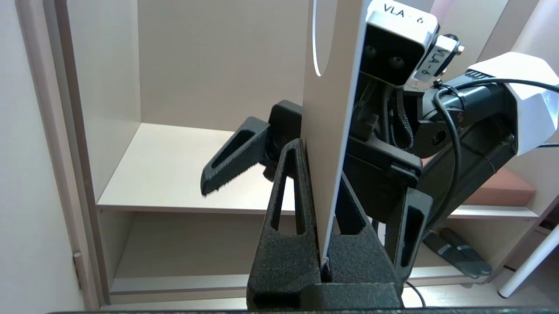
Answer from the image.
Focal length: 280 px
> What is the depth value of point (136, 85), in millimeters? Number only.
840
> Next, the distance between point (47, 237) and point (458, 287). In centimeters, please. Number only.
134
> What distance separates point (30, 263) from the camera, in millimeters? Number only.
466
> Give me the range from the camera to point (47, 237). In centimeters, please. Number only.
51
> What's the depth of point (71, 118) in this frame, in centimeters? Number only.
50
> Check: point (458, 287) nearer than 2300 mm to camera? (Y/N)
Y
